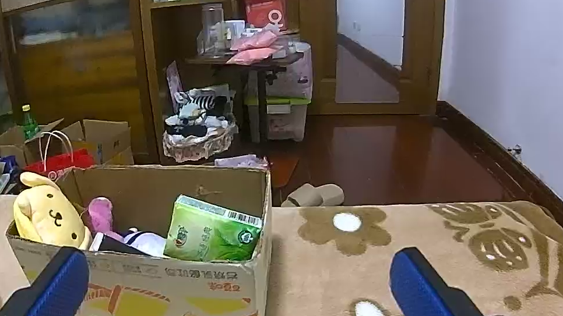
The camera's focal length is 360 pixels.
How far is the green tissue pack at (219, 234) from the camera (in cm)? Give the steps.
Physical size ~ 7.4 cm
Endpoints: (169, 224), (258, 243)
Apparent size = sqrt((258 - 169)**2 + (243 - 224)**2) = 91 px
Distance = focal length * physical size / apparent size = 360 * 7.4 / 91 = 29.3 cm
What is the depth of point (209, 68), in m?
1.574
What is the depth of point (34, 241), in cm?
28.3
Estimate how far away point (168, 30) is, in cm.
142.1
